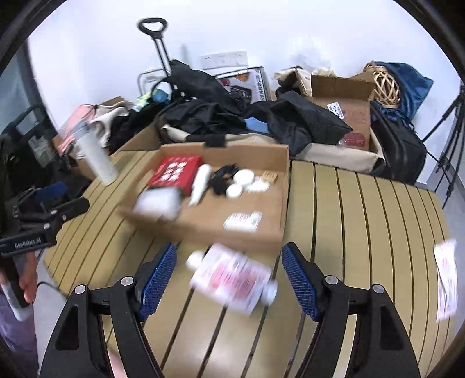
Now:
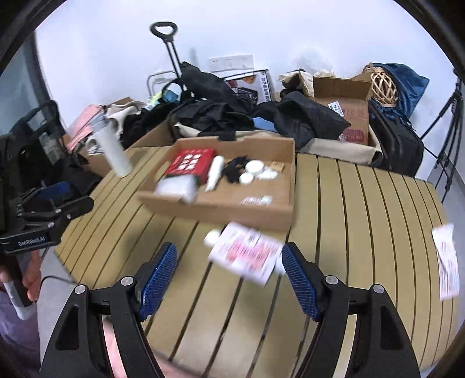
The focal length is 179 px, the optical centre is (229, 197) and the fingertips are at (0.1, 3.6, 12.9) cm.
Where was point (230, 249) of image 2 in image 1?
[213, 274]
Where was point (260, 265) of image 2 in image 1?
[245, 293]
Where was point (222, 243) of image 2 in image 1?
[205, 267]
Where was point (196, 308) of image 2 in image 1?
[182, 325]
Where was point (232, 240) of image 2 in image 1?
[215, 265]
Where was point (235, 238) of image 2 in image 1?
[219, 262]
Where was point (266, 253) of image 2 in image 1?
[252, 280]
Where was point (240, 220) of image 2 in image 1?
[225, 241]
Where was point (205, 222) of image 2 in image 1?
[188, 241]
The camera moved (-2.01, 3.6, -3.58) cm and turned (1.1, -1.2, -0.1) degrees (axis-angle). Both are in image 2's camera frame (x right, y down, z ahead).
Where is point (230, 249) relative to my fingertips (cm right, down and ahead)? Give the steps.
Match in image 1: (213, 274)
Lens distortion: too large to triangulate
Depth ≈ 28.6 cm
Right of the camera ≈ 0.1 cm
Down from the camera ≈ 8.5 cm
Offset = (right, down, depth) - fingertips = (0.1, 8.5, 28.6) - (0.1, 3.6, 12.9) = (0.0, 4.9, 15.7) cm
If I closed now, would that point be between the fingertips? no
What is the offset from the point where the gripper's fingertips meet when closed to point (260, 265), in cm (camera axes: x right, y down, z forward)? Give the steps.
Match in image 1: (245, 293)
Lens distortion: too large to triangulate
Depth ≈ 26.0 cm
Right of the camera ≈ 4.7 cm
Down from the camera ≈ 10.6 cm
Offset = (right, down, depth) - fingertips = (4.7, 10.6, 26.0) - (0.1, 3.6, 12.9) = (4.6, 7.0, 13.1) cm
If I closed now, would that point be between the fingertips? no
